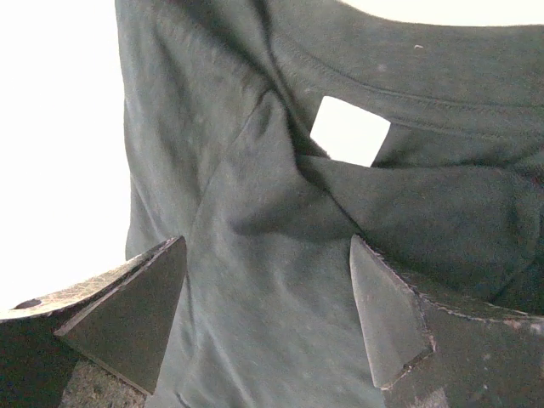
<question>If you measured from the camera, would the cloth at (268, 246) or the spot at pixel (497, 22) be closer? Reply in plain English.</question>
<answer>The closer one is the spot at pixel (497, 22).</answer>
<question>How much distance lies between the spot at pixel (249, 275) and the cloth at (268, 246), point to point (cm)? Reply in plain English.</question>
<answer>About 2.4 cm.</answer>
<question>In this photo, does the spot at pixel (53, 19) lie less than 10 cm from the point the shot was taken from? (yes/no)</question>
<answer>no</answer>
